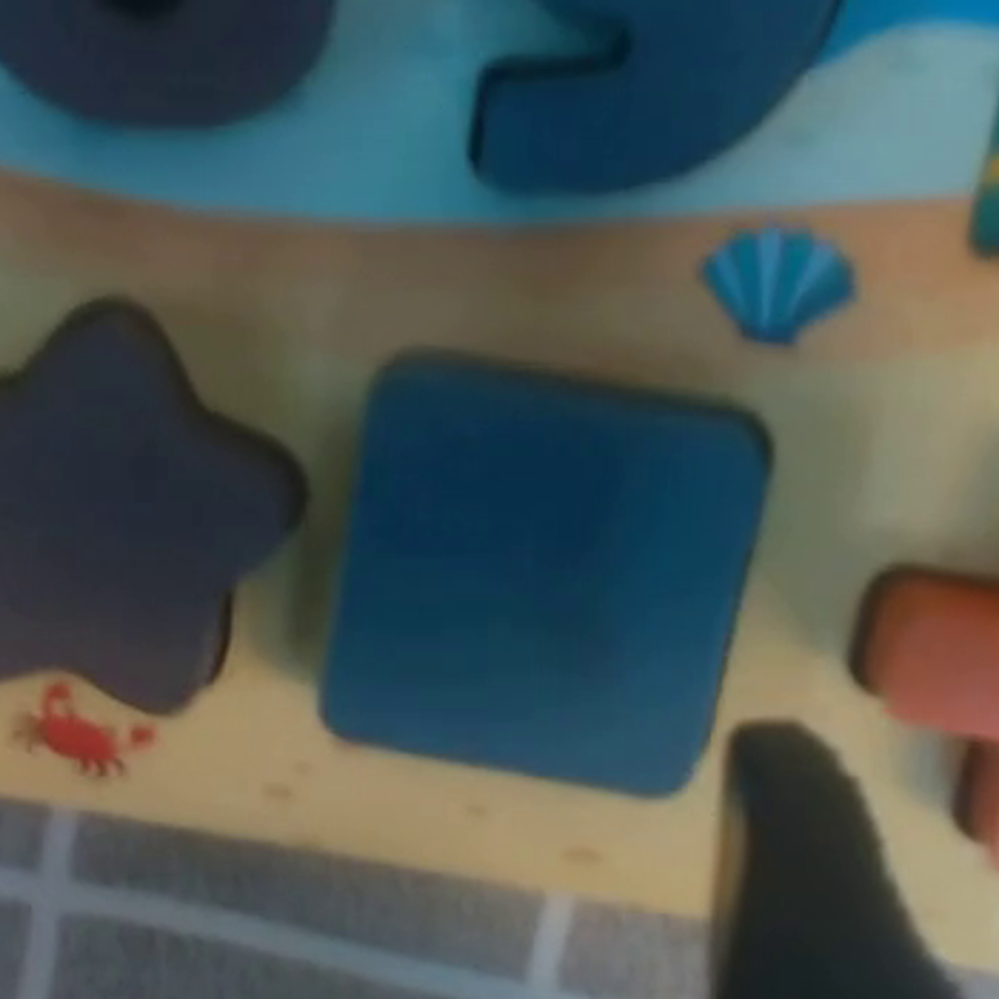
**Question:** The dark star near (95, 515) and the blue square near (552, 532): distance?
**Answer:** 38 millimeters

**Question:** Teleop here, how wide is the blue square near (552, 532) so I can set the jaws?
**Answer:** 33 millimeters

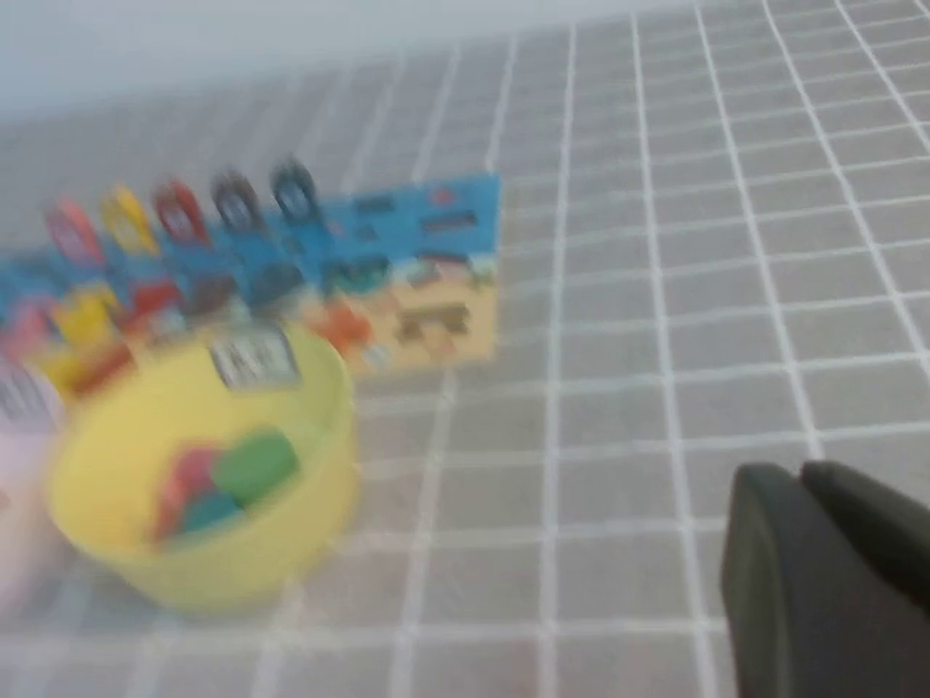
**Question:** Teleop here, how wide is the yellow bowl near (124, 436) so I can set the jaws?
**Answer:** 106 millimeters

